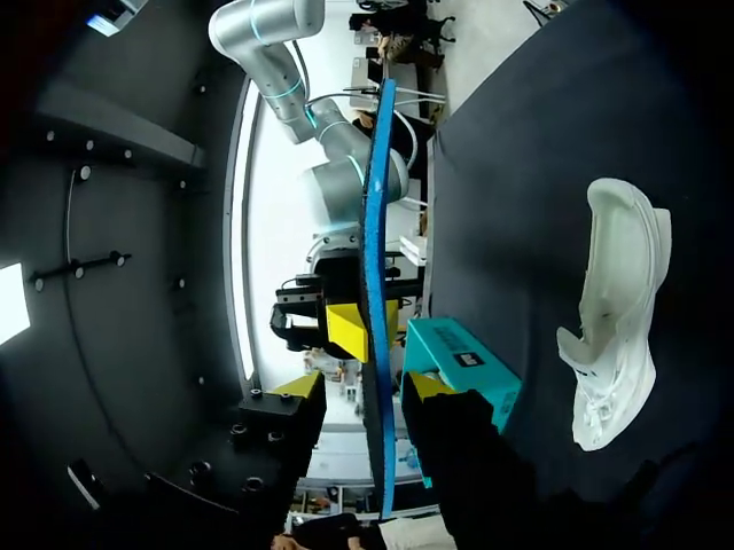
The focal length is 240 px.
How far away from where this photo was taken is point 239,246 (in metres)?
2.764

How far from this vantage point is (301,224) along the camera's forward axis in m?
2.987

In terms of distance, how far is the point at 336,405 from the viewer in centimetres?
332.6

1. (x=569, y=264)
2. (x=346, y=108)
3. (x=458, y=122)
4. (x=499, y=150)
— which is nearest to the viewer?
(x=569, y=264)

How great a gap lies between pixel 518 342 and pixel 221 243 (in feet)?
10.377

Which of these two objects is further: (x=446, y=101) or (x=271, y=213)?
(x=271, y=213)

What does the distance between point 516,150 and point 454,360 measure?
0.438 metres

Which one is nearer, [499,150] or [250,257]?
[499,150]

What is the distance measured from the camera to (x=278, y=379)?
11.224ft

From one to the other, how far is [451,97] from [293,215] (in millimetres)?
2469

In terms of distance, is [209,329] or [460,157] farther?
[209,329]

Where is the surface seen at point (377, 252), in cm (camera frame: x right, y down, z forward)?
(0.4, -1.0, 8.1)

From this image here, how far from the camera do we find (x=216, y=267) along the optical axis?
106.33 inches

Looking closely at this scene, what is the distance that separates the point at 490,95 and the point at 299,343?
253.1cm

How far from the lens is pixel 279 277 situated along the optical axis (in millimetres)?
3111

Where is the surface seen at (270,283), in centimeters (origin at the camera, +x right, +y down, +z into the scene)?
(-129.0, 3.3, 312.4)

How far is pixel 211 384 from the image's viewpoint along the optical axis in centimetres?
293.7

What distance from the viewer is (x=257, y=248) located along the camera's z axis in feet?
9.951

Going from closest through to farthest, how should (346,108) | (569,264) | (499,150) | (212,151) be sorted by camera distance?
(569,264) < (499,150) < (212,151) < (346,108)

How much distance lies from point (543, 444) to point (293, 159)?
341.4cm

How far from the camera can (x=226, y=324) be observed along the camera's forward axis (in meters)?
2.840

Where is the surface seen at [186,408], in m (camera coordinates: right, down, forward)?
(-2.526, 1.802, 2.375)

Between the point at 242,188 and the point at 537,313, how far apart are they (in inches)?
127.47
